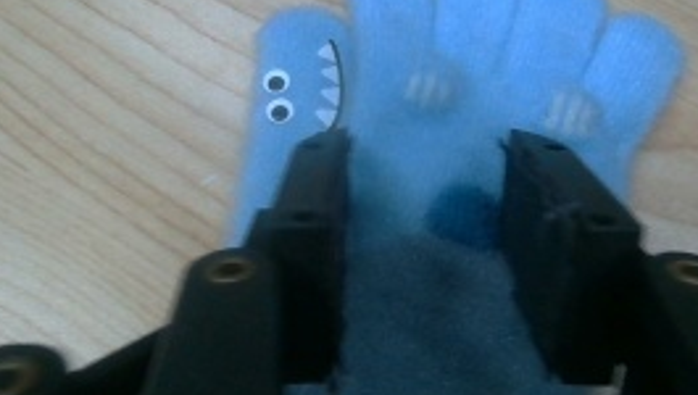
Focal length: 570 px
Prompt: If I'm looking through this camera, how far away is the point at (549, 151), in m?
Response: 0.089 m

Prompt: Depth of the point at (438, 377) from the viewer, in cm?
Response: 8.7 cm

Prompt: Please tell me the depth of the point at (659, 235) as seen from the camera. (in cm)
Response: 11.2 cm

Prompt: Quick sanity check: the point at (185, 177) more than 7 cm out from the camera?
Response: yes

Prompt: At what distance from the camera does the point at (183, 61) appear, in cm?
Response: 12.9 cm

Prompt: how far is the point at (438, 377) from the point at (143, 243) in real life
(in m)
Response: 0.062 m

